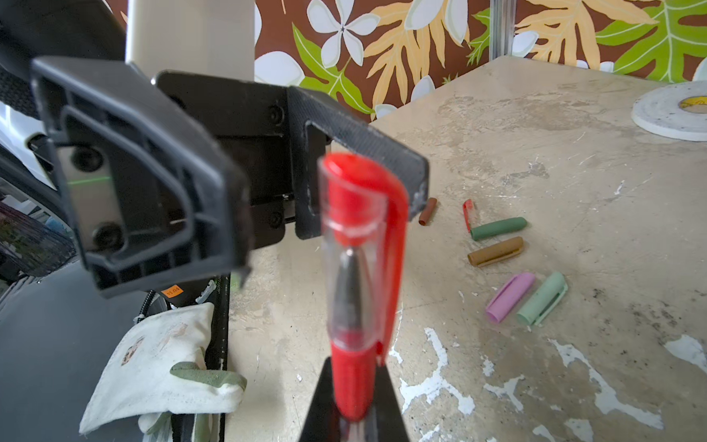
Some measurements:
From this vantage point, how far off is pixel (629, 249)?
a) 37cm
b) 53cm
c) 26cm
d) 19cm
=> c)
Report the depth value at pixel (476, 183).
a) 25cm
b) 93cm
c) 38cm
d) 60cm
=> c)
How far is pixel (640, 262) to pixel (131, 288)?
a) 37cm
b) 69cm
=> a)
